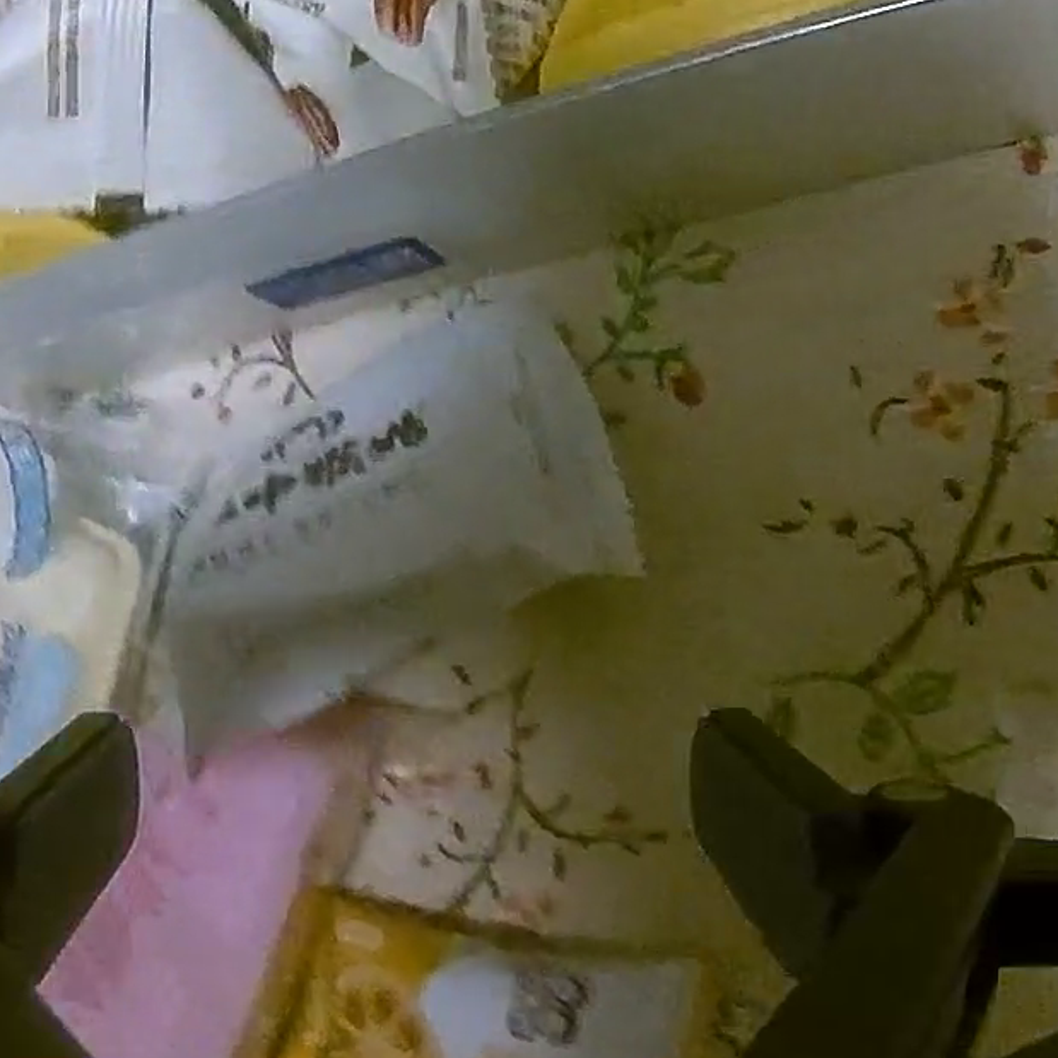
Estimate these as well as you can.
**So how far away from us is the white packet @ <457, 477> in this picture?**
17.8 cm

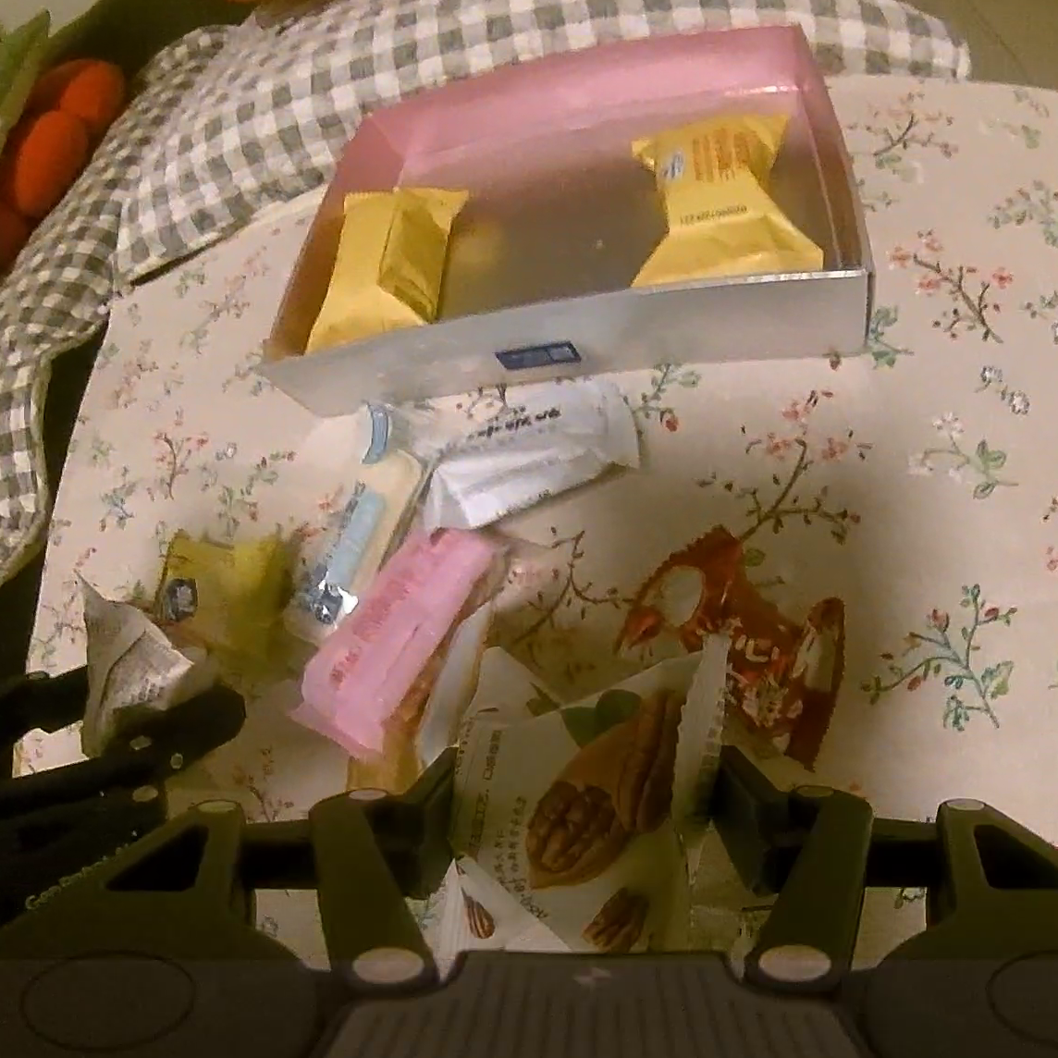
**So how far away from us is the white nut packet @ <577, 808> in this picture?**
11.1 cm

